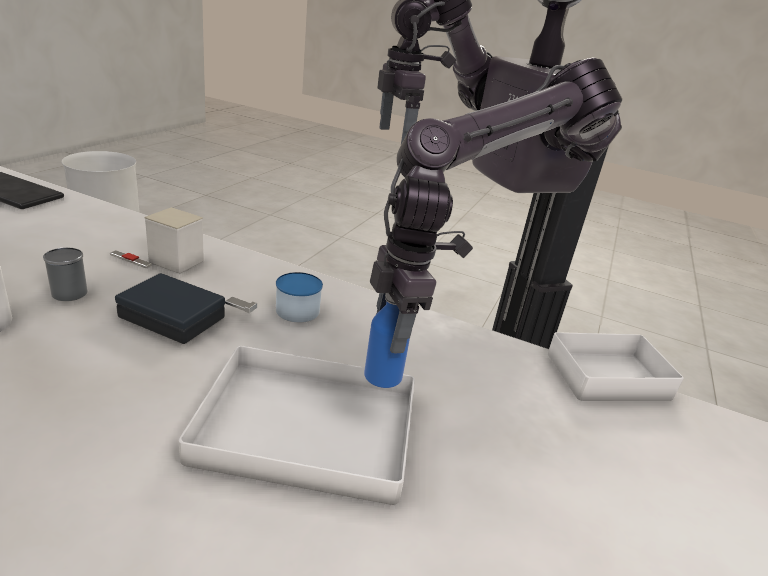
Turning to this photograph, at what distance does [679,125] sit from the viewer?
654.5 cm

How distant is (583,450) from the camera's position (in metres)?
0.979

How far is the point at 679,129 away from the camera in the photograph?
656.1cm

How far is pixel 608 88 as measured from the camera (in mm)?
803

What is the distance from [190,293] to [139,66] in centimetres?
489.1

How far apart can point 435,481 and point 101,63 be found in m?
5.191

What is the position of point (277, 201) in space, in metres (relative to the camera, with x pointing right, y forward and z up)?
(-0.842, 4.346, 0.684)

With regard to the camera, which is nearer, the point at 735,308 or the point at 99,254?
the point at 99,254

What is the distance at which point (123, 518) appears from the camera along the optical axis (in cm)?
74.7

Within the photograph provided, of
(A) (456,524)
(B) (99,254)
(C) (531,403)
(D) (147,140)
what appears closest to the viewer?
(A) (456,524)

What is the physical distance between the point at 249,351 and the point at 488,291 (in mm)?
2588

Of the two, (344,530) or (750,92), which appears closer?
(344,530)

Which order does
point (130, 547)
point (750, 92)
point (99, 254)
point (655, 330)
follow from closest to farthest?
1. point (130, 547)
2. point (99, 254)
3. point (655, 330)
4. point (750, 92)

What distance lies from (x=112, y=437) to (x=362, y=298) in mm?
648

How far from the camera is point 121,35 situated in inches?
192.44

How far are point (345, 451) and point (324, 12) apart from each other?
26.443 ft

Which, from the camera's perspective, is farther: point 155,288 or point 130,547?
point 155,288

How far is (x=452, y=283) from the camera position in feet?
11.454

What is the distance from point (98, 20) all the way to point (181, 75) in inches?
42.50

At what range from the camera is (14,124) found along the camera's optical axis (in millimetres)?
4263

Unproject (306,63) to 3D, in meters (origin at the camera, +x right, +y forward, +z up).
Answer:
(-1.153, 8.177, 3.340)

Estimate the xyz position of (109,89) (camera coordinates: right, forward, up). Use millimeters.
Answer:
(-2469, 4942, 1785)

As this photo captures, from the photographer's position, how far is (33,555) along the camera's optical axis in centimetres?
68.6
